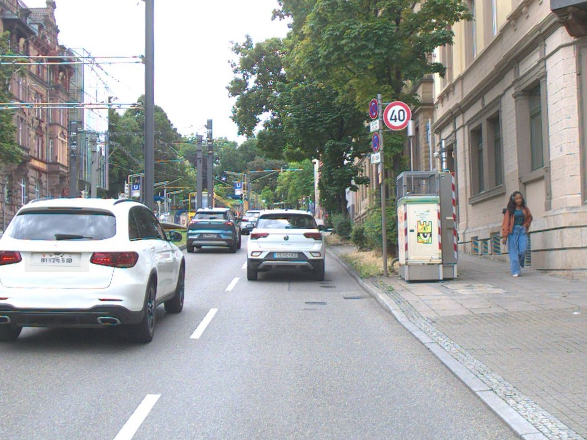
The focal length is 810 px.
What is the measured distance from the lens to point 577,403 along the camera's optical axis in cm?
632

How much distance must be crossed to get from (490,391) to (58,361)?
443cm

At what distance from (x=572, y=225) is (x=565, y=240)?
0.31 metres

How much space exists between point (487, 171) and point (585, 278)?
7.18m

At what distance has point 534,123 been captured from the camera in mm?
18314

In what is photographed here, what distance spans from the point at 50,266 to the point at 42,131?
241 feet

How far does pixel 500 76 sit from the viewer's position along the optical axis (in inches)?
783

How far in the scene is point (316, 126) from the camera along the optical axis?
112ft

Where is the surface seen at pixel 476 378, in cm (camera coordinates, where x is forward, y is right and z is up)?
(746, 168, -139)

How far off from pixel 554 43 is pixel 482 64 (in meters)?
6.11

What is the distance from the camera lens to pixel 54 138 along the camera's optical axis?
261 feet

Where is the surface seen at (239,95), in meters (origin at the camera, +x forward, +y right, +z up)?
(39.30, -2.64, 5.75)

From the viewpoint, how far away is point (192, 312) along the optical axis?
12.8 metres

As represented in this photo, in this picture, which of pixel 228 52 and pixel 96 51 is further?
pixel 228 52

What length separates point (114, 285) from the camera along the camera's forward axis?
8.24 metres

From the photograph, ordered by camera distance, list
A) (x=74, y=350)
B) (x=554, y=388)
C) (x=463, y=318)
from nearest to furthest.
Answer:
(x=554, y=388), (x=74, y=350), (x=463, y=318)

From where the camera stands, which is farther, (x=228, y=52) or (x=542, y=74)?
(x=228, y=52)

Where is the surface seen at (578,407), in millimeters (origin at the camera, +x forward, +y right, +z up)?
(6168, 2168, -1358)

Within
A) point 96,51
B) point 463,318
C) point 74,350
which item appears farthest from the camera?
point 96,51

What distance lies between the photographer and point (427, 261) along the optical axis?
15680 millimetres

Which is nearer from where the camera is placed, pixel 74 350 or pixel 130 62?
pixel 74 350

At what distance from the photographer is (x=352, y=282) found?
1874 cm

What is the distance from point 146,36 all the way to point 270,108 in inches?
407
